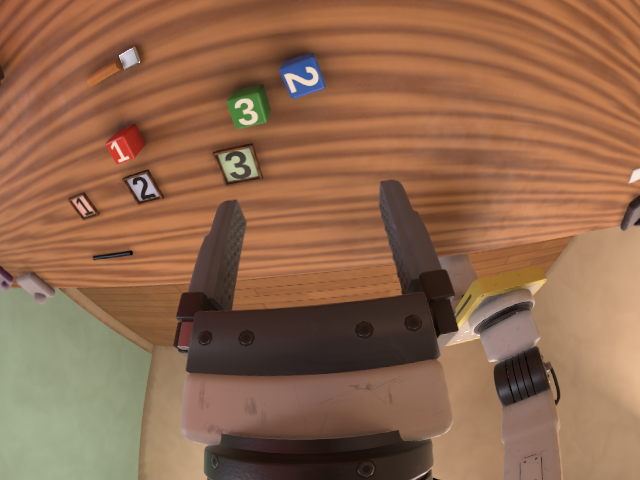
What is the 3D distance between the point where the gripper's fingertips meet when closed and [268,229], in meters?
0.35

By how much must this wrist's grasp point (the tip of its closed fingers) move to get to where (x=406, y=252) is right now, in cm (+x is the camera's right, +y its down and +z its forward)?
(3.6, 2.3, -3.7)

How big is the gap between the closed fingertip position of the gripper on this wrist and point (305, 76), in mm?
186

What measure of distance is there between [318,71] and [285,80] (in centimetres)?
3.6

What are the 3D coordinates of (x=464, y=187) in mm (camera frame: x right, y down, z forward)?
(250, -91, 406)

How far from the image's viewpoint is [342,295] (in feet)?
7.79

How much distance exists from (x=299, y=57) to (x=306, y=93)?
4.5 centimetres

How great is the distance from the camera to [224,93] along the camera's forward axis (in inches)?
10.97

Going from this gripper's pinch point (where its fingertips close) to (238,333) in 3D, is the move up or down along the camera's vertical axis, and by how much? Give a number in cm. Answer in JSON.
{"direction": "down", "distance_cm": 4.5}

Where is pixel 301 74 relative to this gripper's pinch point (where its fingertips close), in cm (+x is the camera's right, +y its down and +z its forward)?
(-1.4, -15.2, 10.7)

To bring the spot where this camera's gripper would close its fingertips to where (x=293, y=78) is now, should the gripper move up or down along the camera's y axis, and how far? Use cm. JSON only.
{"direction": "up", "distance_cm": 14.9}

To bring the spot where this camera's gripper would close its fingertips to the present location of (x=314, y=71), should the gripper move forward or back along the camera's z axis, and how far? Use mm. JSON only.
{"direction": "forward", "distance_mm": 106}

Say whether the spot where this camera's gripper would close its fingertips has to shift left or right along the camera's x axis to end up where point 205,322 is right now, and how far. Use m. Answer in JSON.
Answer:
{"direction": "left", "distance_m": 0.028}

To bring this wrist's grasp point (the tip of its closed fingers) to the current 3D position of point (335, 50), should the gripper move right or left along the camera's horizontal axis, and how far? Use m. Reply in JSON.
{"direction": "right", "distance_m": 0.023}

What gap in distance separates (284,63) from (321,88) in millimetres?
52

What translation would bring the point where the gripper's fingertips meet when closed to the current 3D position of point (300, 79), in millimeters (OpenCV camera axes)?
(-15, -148, 112)

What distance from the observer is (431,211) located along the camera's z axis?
1.469 feet

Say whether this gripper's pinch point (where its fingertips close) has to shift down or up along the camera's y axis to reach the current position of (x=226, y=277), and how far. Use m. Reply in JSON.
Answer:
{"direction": "down", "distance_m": 0.034}

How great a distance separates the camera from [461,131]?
1.071 feet

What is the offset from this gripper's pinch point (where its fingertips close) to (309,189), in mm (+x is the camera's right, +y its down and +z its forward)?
(-11, -59, 274)
